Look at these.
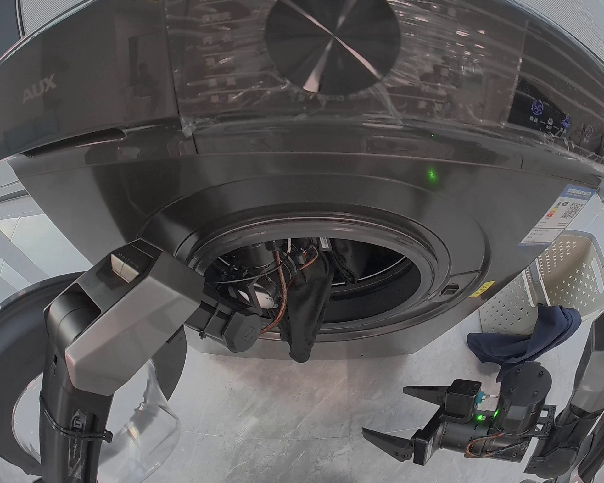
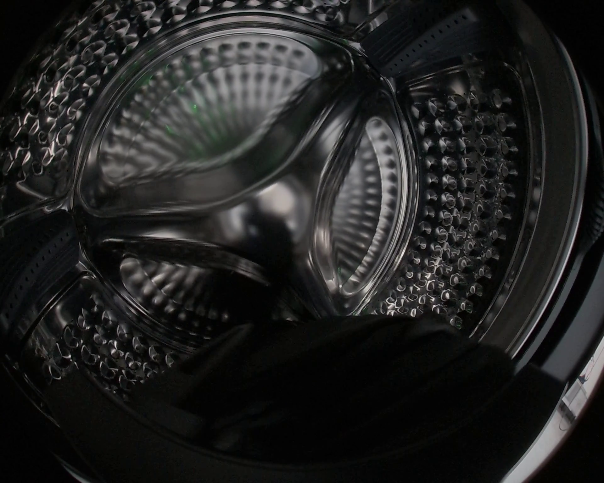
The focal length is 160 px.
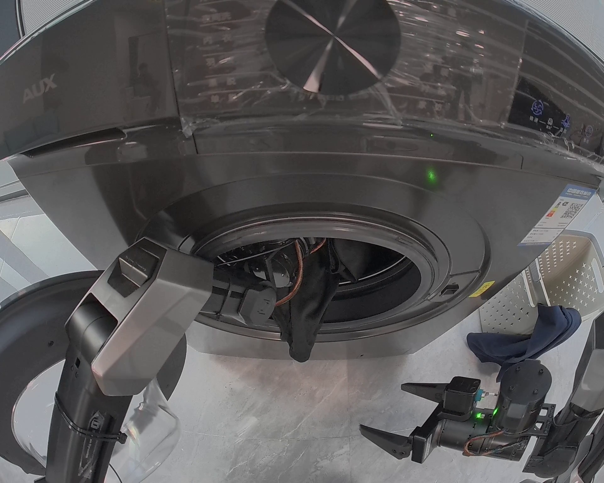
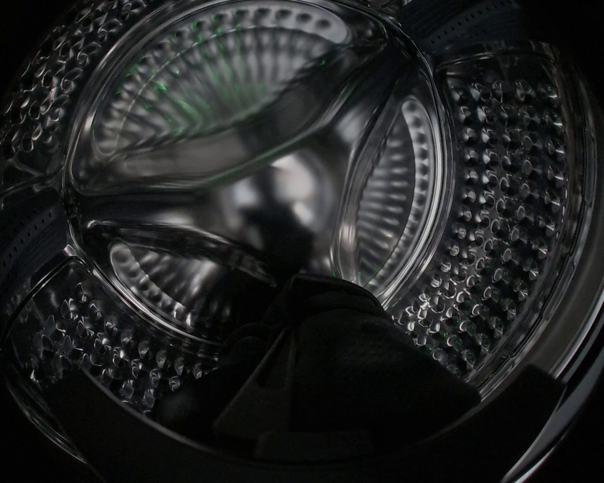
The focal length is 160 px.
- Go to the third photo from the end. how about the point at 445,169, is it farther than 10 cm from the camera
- Yes
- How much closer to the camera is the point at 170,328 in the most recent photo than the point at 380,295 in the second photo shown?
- 10.6 cm
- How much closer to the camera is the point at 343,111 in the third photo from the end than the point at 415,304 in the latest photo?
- 6.4 cm
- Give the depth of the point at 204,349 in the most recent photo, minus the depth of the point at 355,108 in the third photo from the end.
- 3.7 cm
